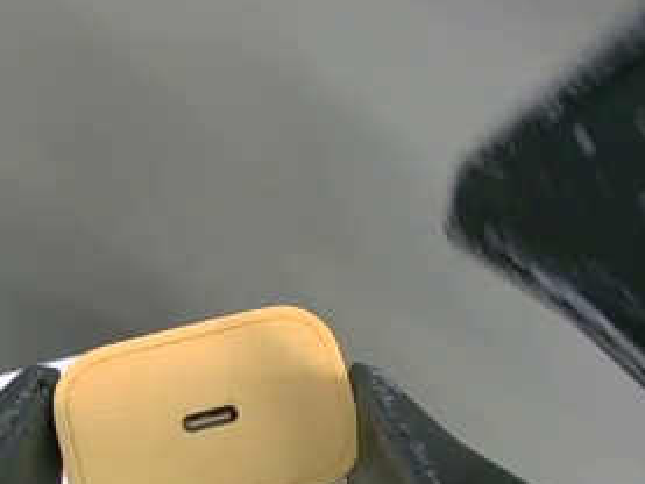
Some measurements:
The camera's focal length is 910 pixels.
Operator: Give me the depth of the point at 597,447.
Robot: Roughly 0.280 m.
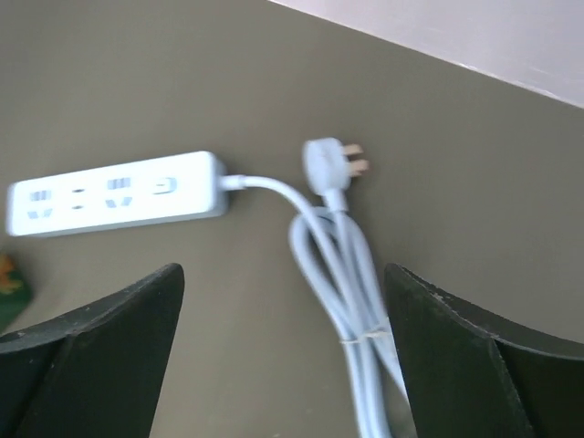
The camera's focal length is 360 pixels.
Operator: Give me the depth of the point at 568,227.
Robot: Roughly 0.217 m.
